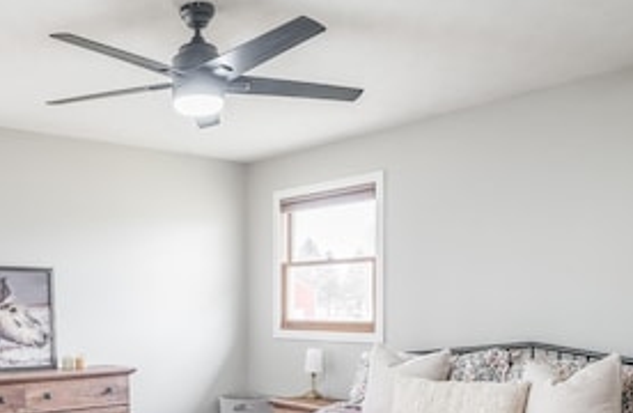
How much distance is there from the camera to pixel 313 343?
5.34m

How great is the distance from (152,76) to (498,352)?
7.83ft

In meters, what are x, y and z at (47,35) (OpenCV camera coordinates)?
(-1.19, -0.75, 3.08)

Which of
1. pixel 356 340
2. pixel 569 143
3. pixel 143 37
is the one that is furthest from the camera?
pixel 356 340

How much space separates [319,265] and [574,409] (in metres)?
2.51

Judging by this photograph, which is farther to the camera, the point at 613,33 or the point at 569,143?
the point at 569,143

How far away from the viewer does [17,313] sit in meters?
4.36

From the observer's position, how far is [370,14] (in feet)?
10.3

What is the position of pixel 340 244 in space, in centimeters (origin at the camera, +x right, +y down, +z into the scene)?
(15, 30, 534)

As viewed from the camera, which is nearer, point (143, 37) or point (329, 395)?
point (143, 37)

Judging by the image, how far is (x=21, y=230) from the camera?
4534 millimetres

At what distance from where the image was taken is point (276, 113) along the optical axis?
14.9 feet

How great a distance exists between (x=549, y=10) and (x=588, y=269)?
149 cm

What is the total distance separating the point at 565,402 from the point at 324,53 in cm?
191

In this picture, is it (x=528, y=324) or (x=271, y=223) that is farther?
(x=271, y=223)

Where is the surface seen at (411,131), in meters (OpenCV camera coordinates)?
(0.58, -0.46, 4.94)

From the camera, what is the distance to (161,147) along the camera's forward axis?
211 inches

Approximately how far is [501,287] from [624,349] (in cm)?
75

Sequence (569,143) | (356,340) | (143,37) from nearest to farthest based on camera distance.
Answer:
(143,37), (569,143), (356,340)

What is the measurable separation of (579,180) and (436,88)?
35.5 inches

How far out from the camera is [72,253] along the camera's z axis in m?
4.78

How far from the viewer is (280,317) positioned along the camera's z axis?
5.63 m

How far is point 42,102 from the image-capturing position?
4.03 meters
